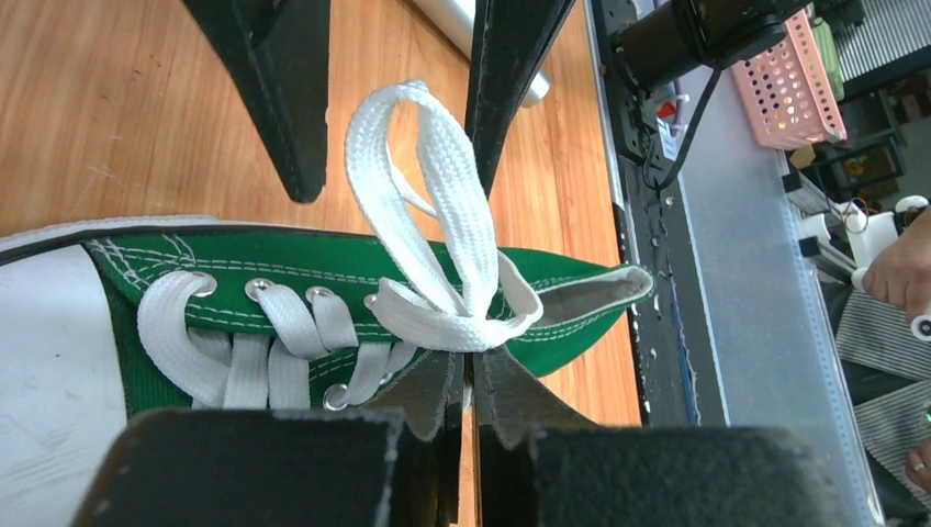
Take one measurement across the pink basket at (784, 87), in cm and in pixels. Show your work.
Actual span ≈ 13.7 cm
Opposite edges: (743, 101), (826, 73)
Span in the image = sqrt((826 - 743)^2 + (101 - 73)^2) = 88 px
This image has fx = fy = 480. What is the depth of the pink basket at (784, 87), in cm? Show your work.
Depth = focal length * actual span / span in the image = 480 * 13.7 / 88 = 74.7 cm
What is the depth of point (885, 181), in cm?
356.8
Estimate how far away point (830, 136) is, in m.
0.709
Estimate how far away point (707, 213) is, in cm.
50.4
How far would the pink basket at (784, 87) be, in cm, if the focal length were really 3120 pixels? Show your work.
Depth = focal length * actual span / span in the image = 3120 * 13.7 / 88 = 485.7 cm
